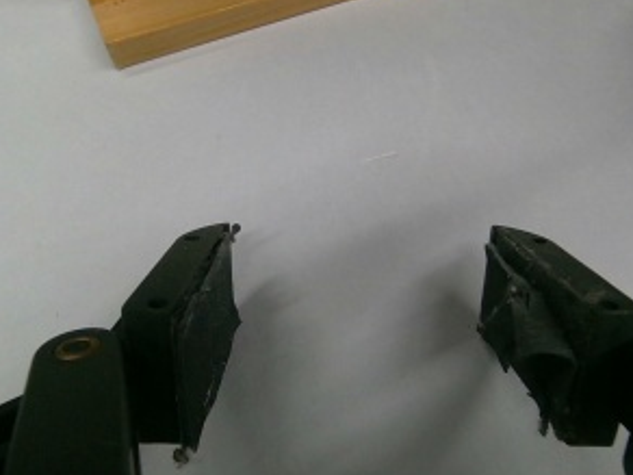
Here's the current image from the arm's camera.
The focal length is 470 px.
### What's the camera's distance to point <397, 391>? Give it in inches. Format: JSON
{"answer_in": 4.4}

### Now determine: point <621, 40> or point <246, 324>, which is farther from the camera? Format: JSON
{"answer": "point <621, 40>"}

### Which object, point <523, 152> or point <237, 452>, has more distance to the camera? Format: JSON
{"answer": "point <523, 152>"}

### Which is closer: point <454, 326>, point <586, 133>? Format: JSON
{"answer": "point <454, 326>"}

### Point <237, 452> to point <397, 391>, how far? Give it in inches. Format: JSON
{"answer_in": 1.5}

